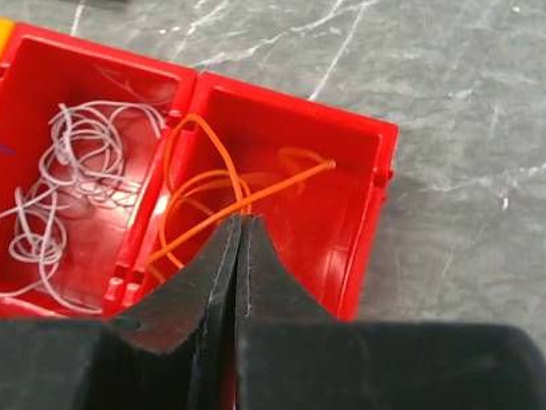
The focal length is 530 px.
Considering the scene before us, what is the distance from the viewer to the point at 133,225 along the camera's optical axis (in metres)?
0.29

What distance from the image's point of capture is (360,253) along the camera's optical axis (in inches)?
11.29

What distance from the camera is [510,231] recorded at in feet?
1.20

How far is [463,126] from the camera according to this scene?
0.38 m

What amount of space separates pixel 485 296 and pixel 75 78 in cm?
31.1

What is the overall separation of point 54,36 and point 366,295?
25.8cm

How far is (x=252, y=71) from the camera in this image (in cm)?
38.7

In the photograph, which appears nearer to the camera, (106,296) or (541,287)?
(106,296)

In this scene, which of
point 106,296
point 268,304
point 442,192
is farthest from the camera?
point 442,192

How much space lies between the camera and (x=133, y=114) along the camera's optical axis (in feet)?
1.22

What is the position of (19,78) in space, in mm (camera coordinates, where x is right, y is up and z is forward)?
(-157, 78, 316)

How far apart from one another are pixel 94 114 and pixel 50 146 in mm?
39

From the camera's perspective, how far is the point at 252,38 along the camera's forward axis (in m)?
0.39

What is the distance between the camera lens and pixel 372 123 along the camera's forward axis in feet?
0.97

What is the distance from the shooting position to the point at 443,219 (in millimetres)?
368

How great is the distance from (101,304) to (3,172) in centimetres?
10.7

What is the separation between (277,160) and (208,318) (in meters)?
0.29

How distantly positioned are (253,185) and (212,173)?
3.8cm

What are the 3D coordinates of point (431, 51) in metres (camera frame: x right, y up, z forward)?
(0.119, 0.115, 0.390)

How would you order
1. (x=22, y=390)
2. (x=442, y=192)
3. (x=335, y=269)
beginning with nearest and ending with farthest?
1. (x=22, y=390)
2. (x=335, y=269)
3. (x=442, y=192)

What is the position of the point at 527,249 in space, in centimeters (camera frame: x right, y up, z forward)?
(17.4, -3.0, 36.5)

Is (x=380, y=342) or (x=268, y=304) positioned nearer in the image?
(x=380, y=342)

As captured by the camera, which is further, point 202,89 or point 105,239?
point 105,239
